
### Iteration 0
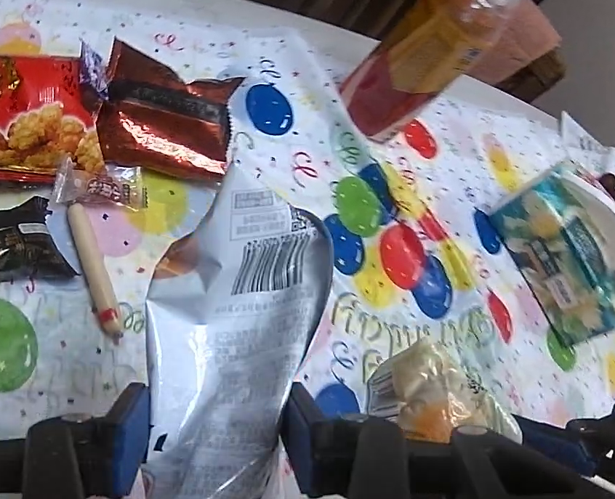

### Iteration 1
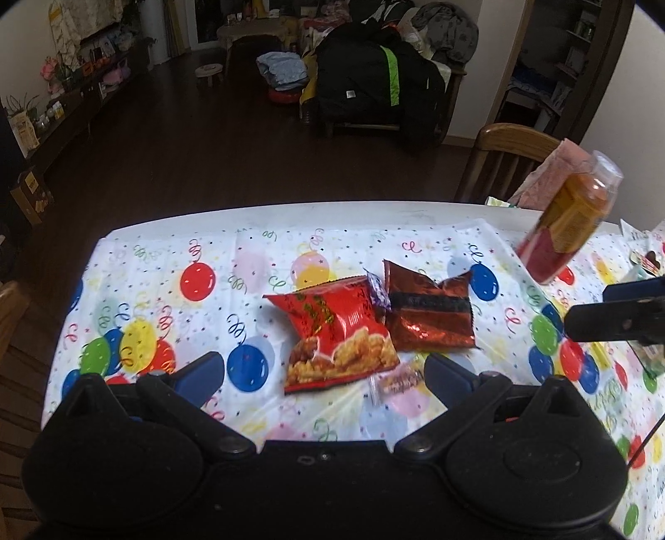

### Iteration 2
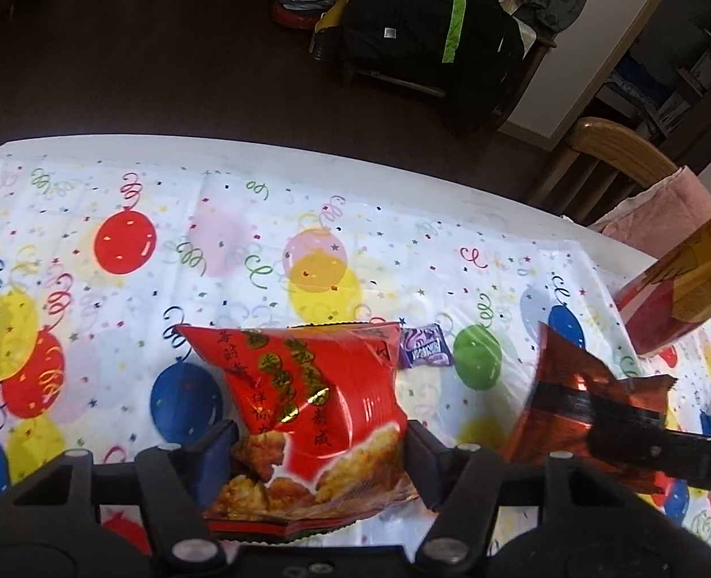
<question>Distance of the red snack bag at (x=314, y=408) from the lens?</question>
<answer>about 5.1 inches</answer>
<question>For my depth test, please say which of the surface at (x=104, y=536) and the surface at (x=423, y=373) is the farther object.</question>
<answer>the surface at (x=423, y=373)</answer>
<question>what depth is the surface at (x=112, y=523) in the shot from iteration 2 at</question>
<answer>about 6.0 inches</answer>
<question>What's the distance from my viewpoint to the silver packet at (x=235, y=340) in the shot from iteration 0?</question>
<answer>about 6.2 inches</answer>
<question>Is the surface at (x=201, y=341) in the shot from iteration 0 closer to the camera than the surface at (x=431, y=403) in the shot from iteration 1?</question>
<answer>yes</answer>
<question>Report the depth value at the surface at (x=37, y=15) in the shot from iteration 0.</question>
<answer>about 13.8 inches</answer>
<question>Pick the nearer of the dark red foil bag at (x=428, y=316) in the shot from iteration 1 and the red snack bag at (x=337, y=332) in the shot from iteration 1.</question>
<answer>the red snack bag</answer>
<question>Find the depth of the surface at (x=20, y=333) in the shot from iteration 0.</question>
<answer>about 10.3 inches</answer>
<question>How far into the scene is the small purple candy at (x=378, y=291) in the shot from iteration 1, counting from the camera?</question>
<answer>about 10.6 inches</answer>
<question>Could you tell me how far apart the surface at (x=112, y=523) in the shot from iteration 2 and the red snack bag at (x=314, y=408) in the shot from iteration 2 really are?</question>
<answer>about 4.9 inches</answer>
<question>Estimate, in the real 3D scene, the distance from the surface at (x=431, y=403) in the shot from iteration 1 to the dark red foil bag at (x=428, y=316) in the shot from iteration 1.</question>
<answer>about 3.2 inches</answer>
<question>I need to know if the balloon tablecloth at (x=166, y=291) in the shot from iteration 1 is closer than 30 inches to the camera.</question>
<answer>yes</answer>
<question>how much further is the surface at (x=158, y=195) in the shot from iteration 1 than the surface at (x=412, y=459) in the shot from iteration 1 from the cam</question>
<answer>about 53.5 inches</answer>
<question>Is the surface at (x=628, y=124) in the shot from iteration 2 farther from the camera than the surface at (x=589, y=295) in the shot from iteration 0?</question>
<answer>yes</answer>
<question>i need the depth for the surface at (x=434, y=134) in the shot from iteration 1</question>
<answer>about 68.9 inches</answer>
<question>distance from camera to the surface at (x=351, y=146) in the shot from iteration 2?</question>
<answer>about 58.5 inches</answer>
